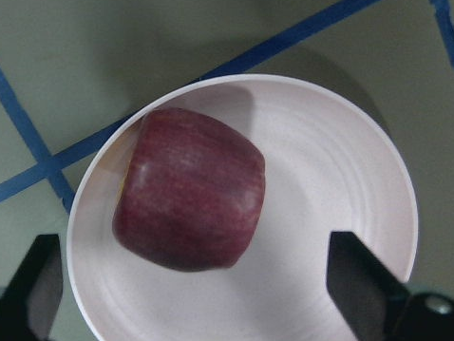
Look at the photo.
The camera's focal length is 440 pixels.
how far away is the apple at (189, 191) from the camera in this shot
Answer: Approximately 18.7cm
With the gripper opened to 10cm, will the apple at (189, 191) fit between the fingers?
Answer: Yes
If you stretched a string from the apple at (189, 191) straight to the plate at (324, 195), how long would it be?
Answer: Approximately 11.6cm
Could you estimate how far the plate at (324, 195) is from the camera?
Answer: Approximately 26.4cm
